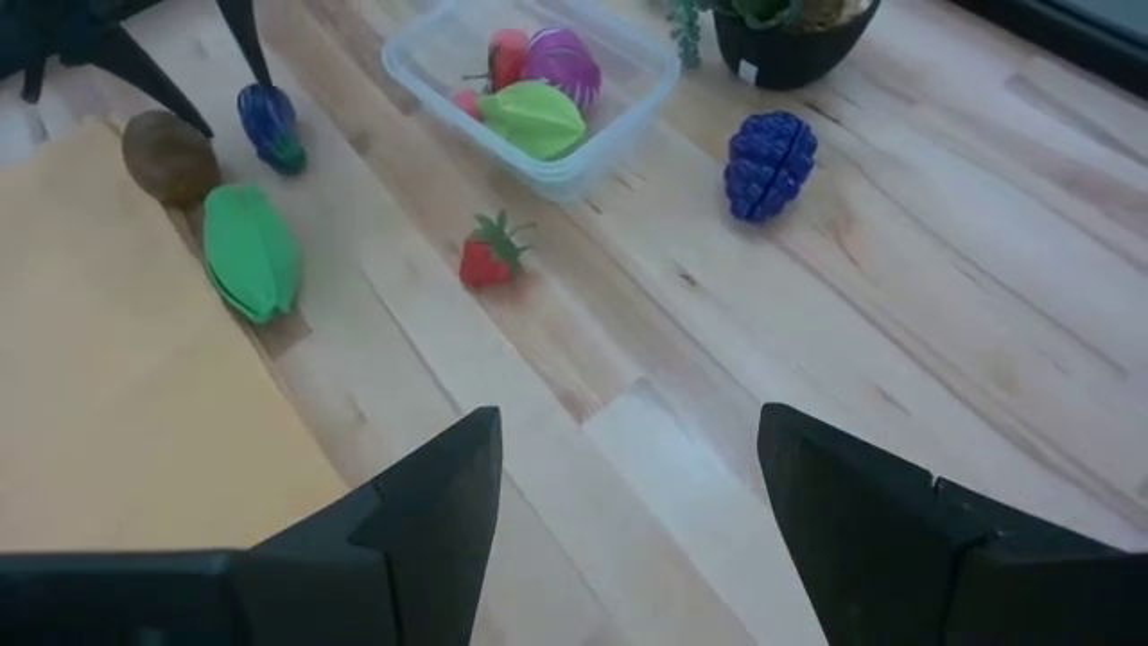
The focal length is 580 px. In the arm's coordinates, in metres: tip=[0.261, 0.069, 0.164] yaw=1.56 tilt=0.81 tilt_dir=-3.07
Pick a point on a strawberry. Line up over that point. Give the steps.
Strawberry: at (492, 252)
Where the gripper would land: (634, 533)
Gap right in the image ≈ -0.073 m
Gap up in the image ≈ 0.147 m
Image right, in the arm's axes = (cos(yaw), sin(yaw)) = (cos(1.56), sin(1.56)) = (0.011, 1.000)
Image up, in the arm's axes = (-sin(yaw), cos(yaw)) = (-1.000, 0.011)
Move = gap right × image right + gap up × image up = -0.073 × (0.011, 1.000) + 0.147 × (-1.000, 0.011) = (-0.148, -0.071) m
New position = tip + move = (0.261, 0.069) + (-0.148, -0.071) = (0.113, -0.002) m
Distance to move = √((-0.148)² + (-0.071)²) = 0.164 m
Already lined up (within 0.02 m)? 0.164 ≥ 0.02, so no
